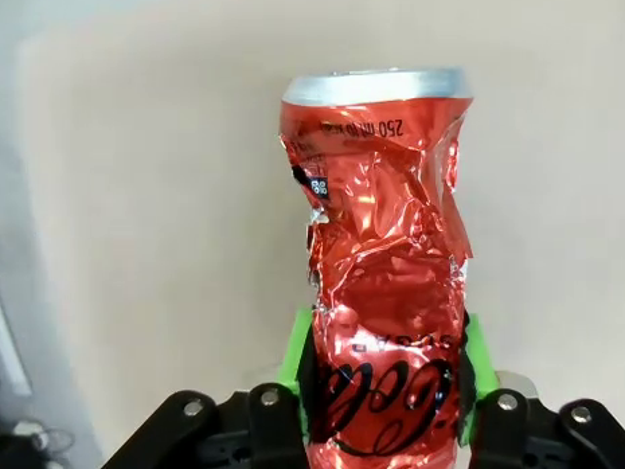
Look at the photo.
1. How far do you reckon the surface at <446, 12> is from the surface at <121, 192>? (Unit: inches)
6.2 inches
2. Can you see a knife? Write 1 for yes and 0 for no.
0
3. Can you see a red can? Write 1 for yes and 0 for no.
1
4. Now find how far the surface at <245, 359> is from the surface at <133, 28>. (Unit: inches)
6.1 inches
